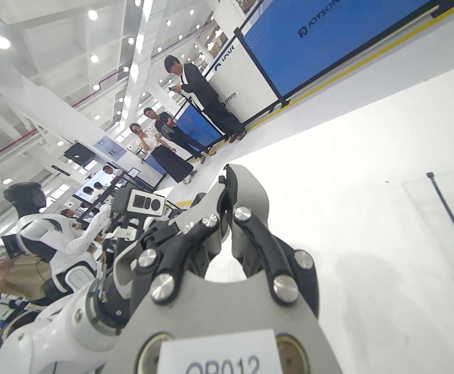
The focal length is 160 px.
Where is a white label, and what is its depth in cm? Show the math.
Position in the image: (251, 352)
Edge pixels: (160, 351), (277, 351)
Apparent span = 277 − 160 = 117 px
Actual span ≈ 3.4 cm
Distance from the camera = focal length × actual span ÷ apparent span = 160 × 3.4 ÷ 117 = 4.6 cm
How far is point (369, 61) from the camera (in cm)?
154.2
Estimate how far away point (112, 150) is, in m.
4.278
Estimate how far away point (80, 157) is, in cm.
408.9
